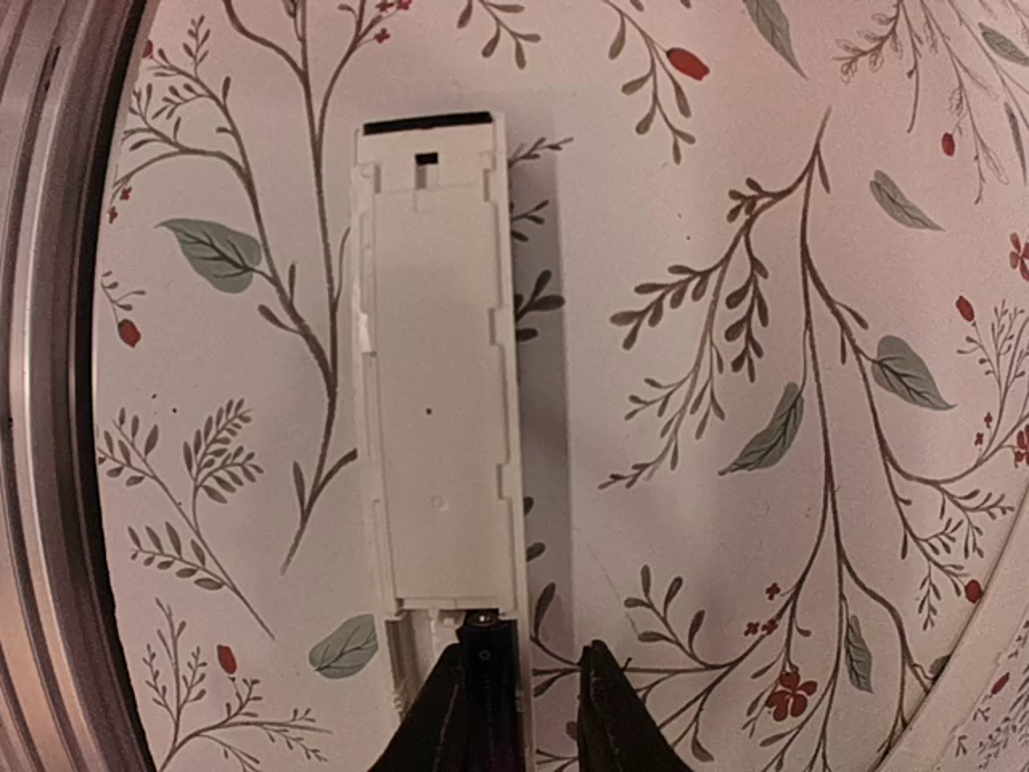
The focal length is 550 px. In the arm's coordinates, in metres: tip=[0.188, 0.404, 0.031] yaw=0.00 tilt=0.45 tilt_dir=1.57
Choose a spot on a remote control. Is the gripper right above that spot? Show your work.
Remote control: at (438, 435)
Spot straight below the gripper: (523, 662)
Offset right in the picture ~ -0.013 m
Offset up in the picture ~ 0.044 m
Picture right, in the arm's axes = (cos(yaw), sin(yaw)) = (cos(0.00), sin(0.00)) = (1.000, 0.000)
Picture up, in the arm's axes = (-sin(yaw), cos(yaw)) = (0.000, 1.000)
Move = offset right * picture right + offset up * picture up = -0.013 * (1.000, 0.000) + 0.044 * (0.000, 1.000) = (-0.013, 0.044) m
Goal = tip + move = (0.188, 0.404) + (-0.013, 0.044) = (0.175, 0.448) m
Distance to move = sqrt((-0.013)**2 + 0.044**2) = 0.046 m
Lined up (within 0.02 m)? 0.046 >= 0.02, so no
